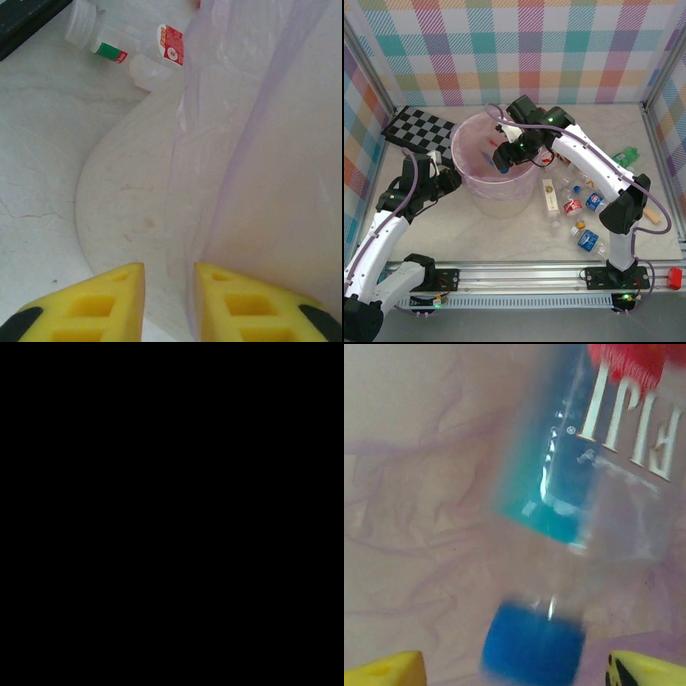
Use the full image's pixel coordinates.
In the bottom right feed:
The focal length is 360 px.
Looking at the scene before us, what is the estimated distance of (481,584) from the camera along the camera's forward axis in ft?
1.032

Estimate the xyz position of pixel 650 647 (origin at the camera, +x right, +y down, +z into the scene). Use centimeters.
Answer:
(11.6, 11.3, 30.5)

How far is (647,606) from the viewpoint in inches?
12.08

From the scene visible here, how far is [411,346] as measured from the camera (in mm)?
323

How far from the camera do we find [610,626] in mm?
320

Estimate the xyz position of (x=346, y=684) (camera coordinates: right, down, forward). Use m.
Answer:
(-0.034, 0.034, 0.071)

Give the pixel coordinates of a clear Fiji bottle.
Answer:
(606, 467)

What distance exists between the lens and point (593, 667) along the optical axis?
0.325 meters

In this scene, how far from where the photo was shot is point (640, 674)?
7.5 cm

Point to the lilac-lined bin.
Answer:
(358, 495)

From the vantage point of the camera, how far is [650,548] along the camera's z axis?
30.6 cm

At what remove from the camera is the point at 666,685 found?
0.230 ft
